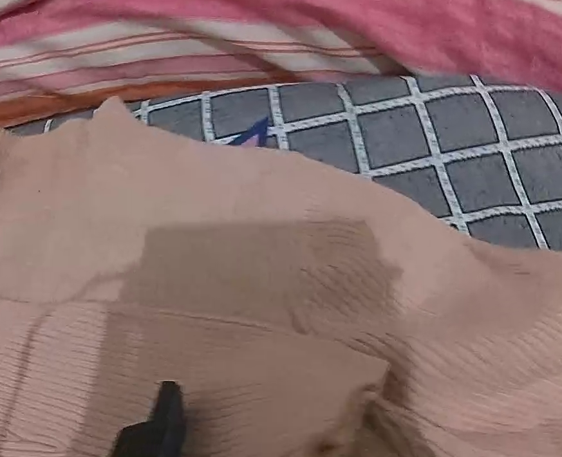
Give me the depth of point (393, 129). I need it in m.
0.213
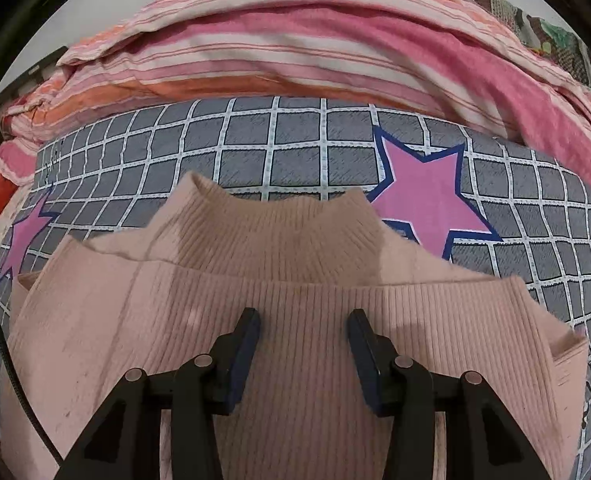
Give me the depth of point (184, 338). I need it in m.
0.103
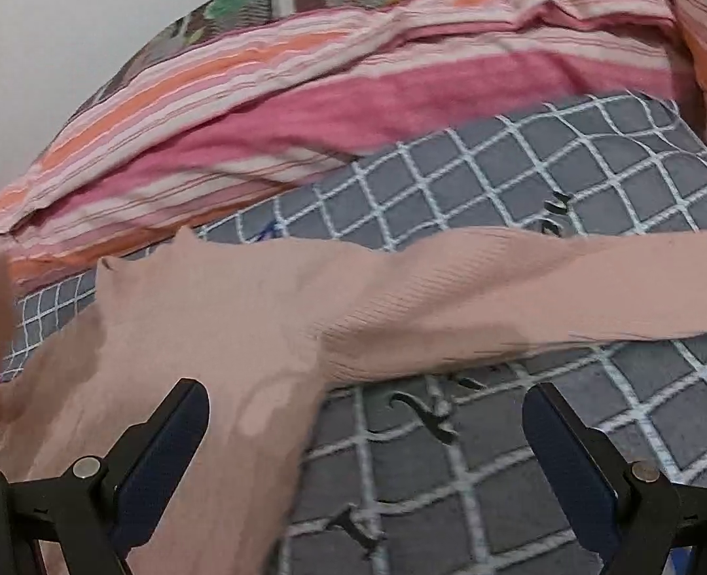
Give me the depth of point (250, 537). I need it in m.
0.149
